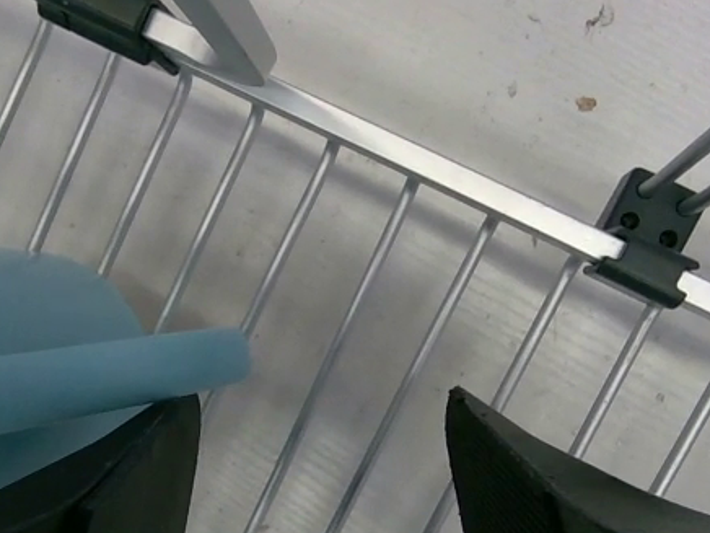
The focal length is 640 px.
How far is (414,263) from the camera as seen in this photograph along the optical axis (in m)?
0.220

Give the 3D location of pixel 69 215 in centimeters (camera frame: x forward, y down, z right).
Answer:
(23.3, -1.9, -10.6)

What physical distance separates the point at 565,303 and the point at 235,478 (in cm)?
12.9

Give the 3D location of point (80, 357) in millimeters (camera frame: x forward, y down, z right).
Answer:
(121, 18, -53)

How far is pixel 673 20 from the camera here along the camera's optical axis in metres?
0.216

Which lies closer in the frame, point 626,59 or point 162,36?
point 162,36

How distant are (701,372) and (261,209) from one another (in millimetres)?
156

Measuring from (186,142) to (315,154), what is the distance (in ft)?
0.154

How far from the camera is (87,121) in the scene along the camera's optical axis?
206 millimetres

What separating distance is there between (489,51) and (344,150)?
0.191ft

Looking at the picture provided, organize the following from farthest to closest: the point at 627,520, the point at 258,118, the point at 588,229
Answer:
1. the point at 258,118
2. the point at 588,229
3. the point at 627,520

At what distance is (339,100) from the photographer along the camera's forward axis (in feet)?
0.740

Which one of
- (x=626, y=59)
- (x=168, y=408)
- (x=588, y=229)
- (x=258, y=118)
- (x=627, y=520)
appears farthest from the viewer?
(x=626, y=59)

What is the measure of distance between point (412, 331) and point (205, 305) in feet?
0.242

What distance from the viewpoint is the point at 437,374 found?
0.714 ft

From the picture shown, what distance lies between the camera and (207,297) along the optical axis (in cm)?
22.7

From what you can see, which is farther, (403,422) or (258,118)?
(403,422)

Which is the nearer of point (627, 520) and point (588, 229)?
point (627, 520)

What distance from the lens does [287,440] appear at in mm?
221

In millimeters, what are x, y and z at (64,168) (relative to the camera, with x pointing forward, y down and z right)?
(216, -33, -99)

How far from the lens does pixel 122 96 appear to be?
0.765 ft

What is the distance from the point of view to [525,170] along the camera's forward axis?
218 millimetres

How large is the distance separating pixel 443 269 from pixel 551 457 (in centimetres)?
12.4
